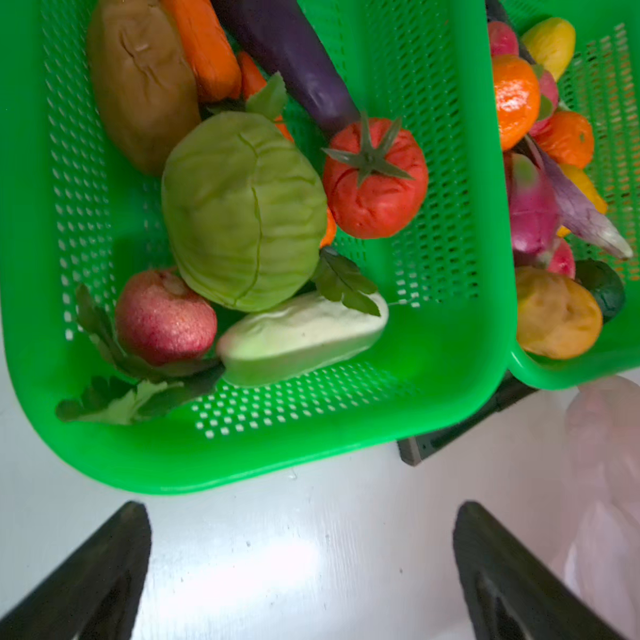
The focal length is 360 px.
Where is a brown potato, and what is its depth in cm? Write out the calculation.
Position in the image: (143, 82)
Opposite edges: (95, 95), (193, 73)
Size in the image = sqrt((193 - 95)^2 + (95 - 73)^2) = 100 px
True size: about 5.5 cm
Depth = focal length * true size / size in the image = 360 * 5.5 / 100 = 19.8 cm
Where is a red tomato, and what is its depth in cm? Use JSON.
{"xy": [375, 177], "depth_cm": 23.1}
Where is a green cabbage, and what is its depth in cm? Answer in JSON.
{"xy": [241, 211], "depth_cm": 16.6}
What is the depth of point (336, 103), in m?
0.251
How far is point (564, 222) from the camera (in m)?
0.310
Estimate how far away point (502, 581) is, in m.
0.073
